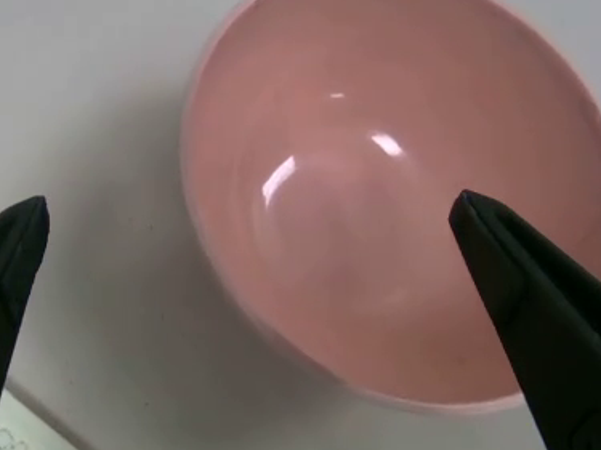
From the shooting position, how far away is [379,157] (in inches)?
9.48

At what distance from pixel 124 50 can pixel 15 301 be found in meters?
0.18

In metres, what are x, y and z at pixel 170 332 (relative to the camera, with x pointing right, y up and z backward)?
(-0.053, -0.044, -0.210)

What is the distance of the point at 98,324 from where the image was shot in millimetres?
202

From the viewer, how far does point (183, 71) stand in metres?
0.25

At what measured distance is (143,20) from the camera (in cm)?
25.4

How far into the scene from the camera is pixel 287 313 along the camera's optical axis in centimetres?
20.5

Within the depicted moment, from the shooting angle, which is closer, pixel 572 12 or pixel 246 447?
pixel 246 447

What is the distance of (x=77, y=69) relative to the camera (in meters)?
0.24

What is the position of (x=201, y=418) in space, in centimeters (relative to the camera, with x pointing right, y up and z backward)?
(-3.9, -7.7, -20.3)

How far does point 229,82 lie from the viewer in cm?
19.5

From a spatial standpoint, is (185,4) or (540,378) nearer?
(540,378)

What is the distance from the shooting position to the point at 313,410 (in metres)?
0.22

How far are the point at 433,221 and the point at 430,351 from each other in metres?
0.06

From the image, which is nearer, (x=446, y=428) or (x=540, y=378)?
(x=540, y=378)

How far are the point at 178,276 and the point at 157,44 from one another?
0.12 meters

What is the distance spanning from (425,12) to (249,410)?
6.58 inches

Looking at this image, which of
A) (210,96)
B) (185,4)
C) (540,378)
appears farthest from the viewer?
(185,4)

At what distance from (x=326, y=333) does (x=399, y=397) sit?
0.05 metres

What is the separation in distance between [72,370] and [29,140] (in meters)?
0.10

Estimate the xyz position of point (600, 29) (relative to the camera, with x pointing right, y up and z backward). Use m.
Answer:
(0.174, 0.115, -0.341)

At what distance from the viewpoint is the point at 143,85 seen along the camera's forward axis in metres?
0.24

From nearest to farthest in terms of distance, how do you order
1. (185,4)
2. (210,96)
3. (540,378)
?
(540,378) → (210,96) → (185,4)
